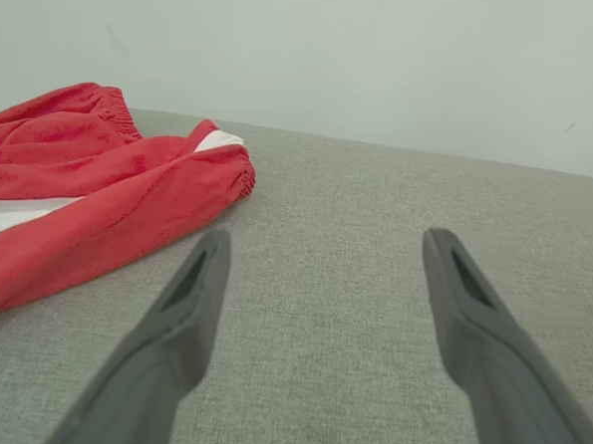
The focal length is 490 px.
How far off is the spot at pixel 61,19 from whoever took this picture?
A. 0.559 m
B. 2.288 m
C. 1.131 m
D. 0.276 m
A

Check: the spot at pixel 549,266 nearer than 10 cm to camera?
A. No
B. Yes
A

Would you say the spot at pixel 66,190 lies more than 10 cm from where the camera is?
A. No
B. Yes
B

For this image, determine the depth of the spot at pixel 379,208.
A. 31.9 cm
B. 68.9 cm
A

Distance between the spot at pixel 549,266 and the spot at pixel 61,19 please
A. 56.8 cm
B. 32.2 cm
A

